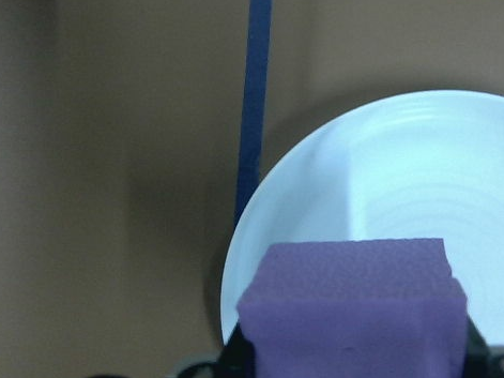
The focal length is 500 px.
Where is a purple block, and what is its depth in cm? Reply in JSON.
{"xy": [345, 318], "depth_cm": 12.4}
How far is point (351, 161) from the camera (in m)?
0.224
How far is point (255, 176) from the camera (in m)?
0.231
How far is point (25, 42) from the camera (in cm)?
22.8
